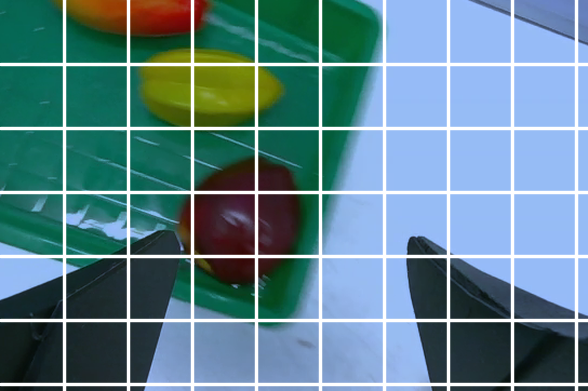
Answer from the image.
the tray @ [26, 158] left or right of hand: left
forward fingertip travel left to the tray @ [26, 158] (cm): 12.6
